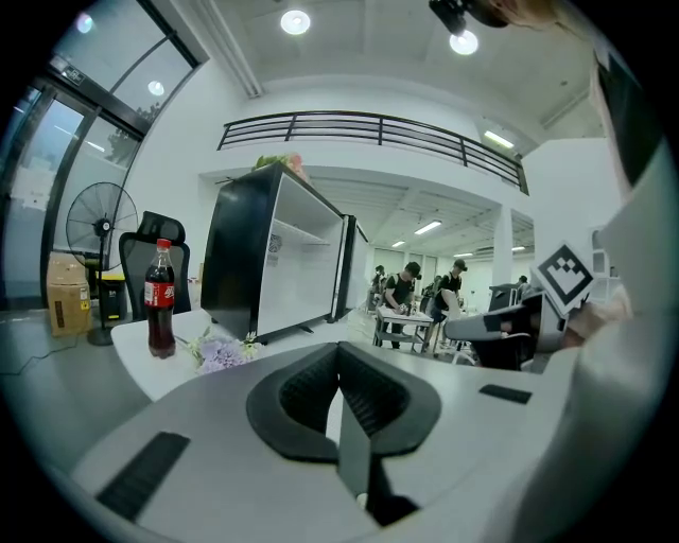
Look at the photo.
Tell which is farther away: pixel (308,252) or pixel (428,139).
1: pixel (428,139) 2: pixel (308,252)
1
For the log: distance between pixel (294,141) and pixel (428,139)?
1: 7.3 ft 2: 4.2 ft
1
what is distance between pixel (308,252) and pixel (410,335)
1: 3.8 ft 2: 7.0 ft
2
